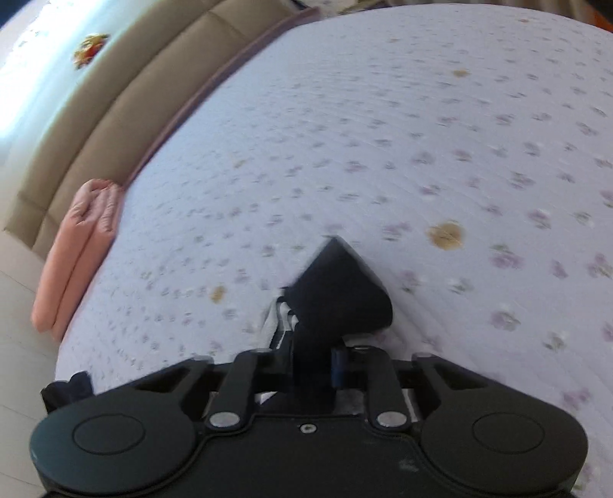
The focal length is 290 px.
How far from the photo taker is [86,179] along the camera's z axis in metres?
0.988

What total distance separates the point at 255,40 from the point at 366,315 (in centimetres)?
130.9

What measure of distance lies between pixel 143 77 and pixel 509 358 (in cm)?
142.5

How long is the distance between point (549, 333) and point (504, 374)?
0.080ft

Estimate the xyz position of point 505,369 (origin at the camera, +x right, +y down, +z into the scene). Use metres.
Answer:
(0.073, 0.039, 0.083)

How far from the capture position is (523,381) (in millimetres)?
76

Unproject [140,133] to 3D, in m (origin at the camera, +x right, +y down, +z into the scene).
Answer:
(-0.769, -0.591, 1.004)

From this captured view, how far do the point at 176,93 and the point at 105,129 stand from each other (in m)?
0.373

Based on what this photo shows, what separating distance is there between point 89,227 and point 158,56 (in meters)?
0.818

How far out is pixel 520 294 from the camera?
0.091m

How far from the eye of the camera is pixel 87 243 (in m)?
0.697

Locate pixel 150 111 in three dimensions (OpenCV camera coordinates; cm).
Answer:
(-71.2, -68.1, 97.2)

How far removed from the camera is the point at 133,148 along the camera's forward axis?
102.4cm

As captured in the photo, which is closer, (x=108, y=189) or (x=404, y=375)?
(x=404, y=375)

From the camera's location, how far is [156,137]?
3.400 ft

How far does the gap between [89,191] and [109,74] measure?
602 mm

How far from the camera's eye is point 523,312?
8.8 cm

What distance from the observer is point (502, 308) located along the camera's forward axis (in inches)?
3.71

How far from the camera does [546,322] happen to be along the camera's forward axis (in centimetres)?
8.0
